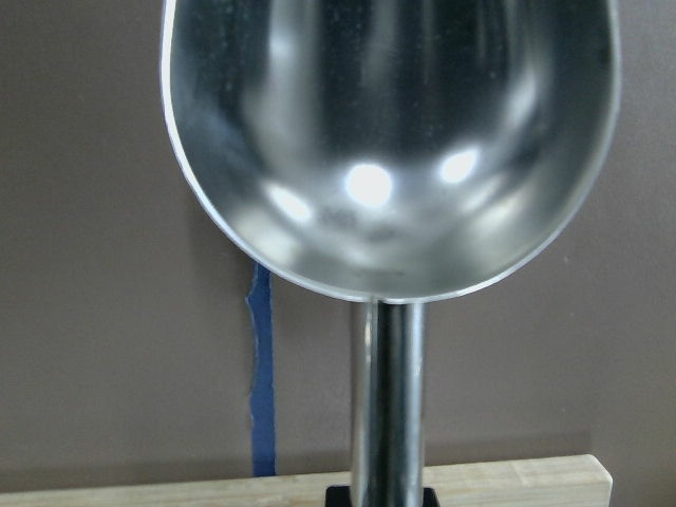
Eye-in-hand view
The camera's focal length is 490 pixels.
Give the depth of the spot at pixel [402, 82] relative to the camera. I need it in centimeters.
14.3cm
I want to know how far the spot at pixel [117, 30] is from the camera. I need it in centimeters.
15.7cm
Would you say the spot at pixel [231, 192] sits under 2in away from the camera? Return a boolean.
false
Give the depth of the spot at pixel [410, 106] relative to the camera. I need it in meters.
0.143m
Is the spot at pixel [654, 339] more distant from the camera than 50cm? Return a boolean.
false
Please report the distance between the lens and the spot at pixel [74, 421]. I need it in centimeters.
19.5cm
